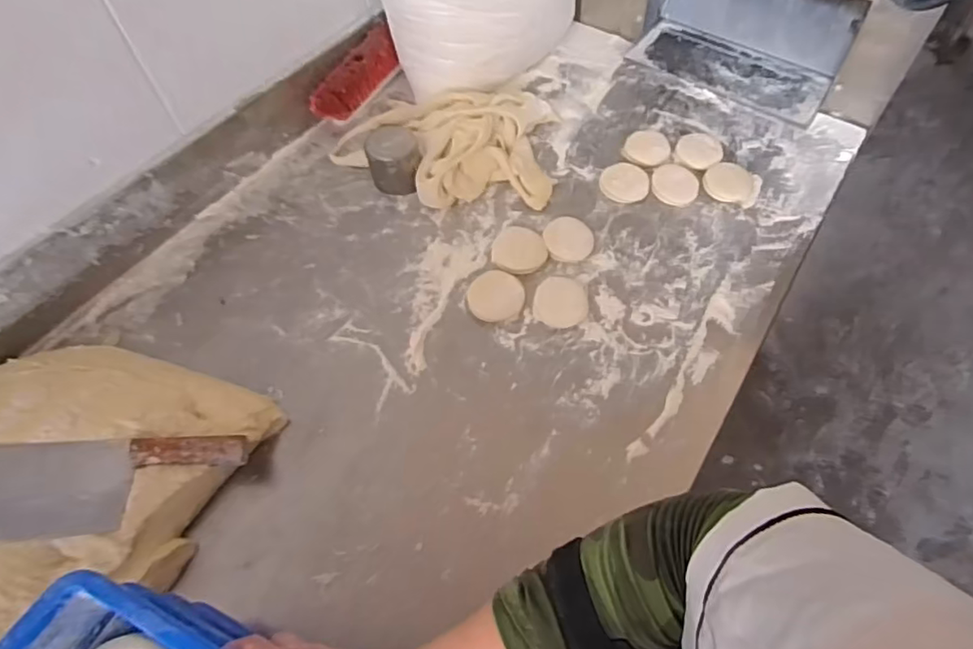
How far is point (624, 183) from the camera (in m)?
0.92
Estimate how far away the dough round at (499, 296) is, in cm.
79.9
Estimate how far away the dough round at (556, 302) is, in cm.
79.9
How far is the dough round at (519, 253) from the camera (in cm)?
84.3
